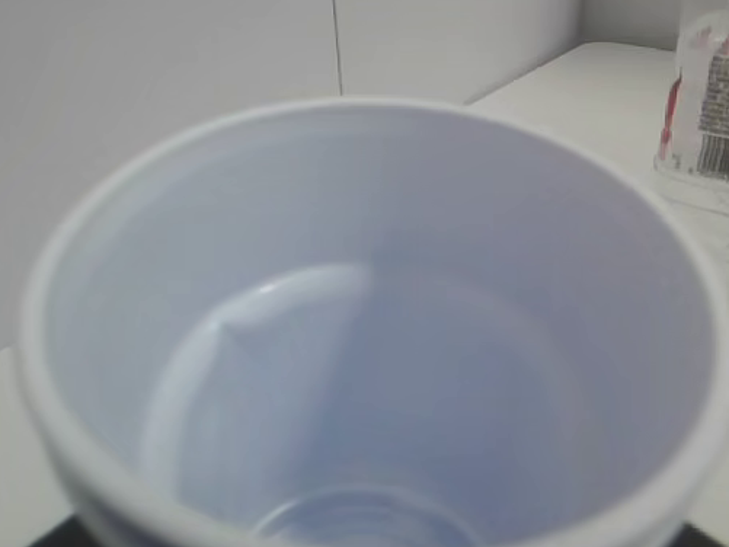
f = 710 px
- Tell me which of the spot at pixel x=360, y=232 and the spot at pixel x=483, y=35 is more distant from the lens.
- the spot at pixel x=483, y=35
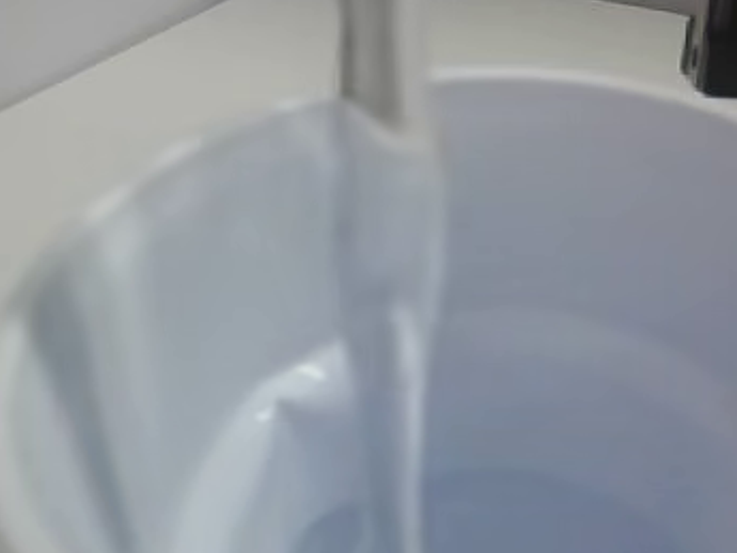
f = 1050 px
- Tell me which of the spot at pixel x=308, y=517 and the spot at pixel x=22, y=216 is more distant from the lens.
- the spot at pixel x=22, y=216
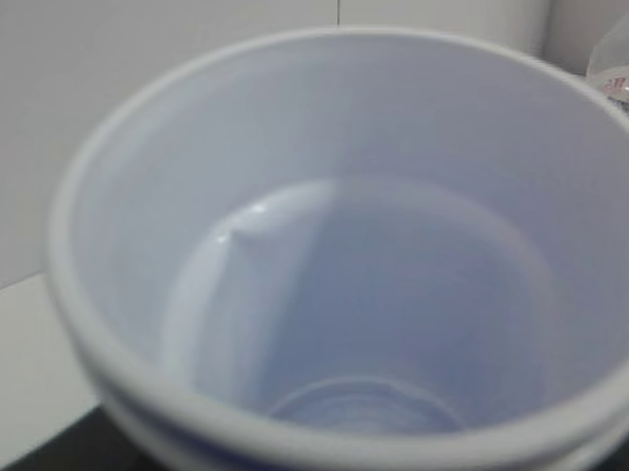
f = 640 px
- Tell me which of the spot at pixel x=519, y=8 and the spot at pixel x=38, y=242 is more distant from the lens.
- the spot at pixel x=519, y=8
